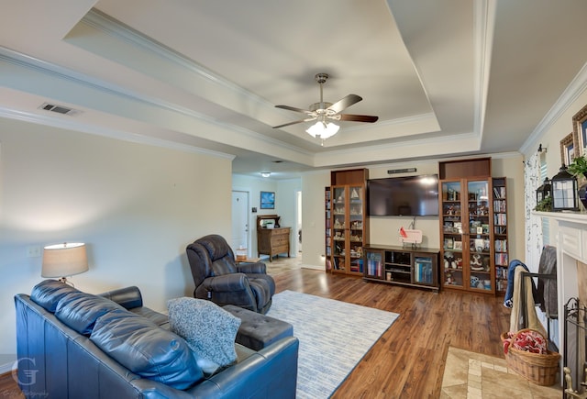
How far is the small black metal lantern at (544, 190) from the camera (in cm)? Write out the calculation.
Edges: (550, 182), (536, 202)
Real span ≈ 21.5 cm
Apparent span = √((550 - 536)² + (202 - 182)²) = 24 px
Focal length ≈ 280 px
Distance = focal length × real span / apparent span = 280 × 21.5 / 24 = 250.8 cm
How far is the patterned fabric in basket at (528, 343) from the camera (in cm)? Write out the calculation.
Edges: (502, 341), (547, 342)
Real span ≈ 39.7 cm
Apparent span = √((547 - 502)² + (342 - 341)²) = 45 px
Distance = focal length × real span / apparent span = 280 × 39.7 / 45 = 247.0 cm
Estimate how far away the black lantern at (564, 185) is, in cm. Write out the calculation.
Edges: (562, 164), (565, 210)
Real span ≈ 32.6 cm
Apparent span = √((565 - 562)² + (210 - 164)²) = 46 px
Distance = focal length × real span / apparent span = 280 × 32.6 / 46 = 198.4 cm
